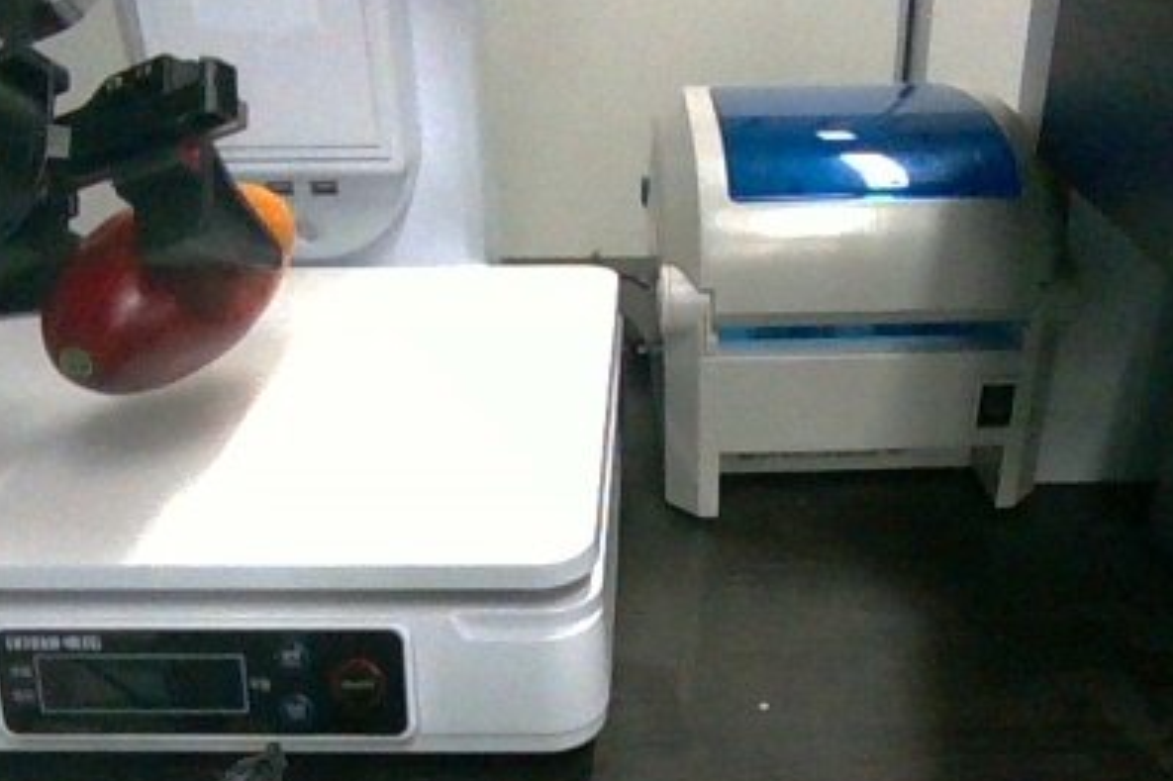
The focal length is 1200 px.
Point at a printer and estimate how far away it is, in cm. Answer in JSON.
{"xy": [853, 239], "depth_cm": 50.0}
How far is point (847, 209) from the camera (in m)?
0.50
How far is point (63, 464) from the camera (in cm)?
42.4
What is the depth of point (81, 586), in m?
0.37
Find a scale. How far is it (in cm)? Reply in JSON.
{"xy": [221, 598], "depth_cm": 37.1}
